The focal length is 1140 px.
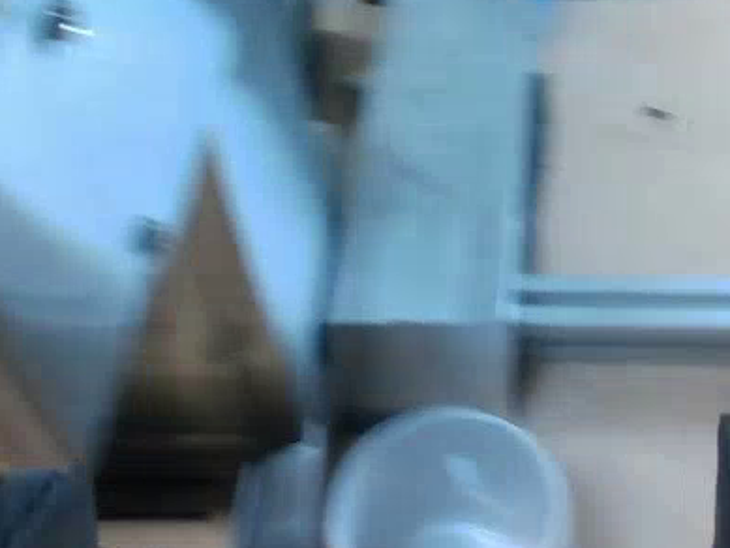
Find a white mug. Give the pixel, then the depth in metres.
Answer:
(447, 515), 0.443 metres

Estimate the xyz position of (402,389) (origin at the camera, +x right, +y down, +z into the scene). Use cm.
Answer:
(1.6, 4.9, 48.7)

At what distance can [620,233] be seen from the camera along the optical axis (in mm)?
566

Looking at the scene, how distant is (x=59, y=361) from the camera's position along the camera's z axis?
0.249 metres

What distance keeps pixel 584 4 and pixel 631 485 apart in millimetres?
311

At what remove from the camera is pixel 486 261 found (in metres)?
0.470

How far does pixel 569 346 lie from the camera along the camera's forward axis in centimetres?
52.0

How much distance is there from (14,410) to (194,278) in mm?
146

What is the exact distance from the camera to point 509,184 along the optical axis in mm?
498

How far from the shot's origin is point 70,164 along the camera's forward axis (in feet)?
0.822

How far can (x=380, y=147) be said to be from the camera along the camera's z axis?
51.8 cm

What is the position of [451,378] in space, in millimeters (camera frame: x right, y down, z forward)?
(36, 44, 480)

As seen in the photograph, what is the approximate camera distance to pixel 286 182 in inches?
16.45

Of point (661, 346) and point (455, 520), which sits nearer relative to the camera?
point (455, 520)

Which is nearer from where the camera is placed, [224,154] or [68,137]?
[68,137]

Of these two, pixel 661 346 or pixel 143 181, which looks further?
pixel 661 346

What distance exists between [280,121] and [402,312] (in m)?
0.095

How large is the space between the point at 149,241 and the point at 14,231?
0.221 ft
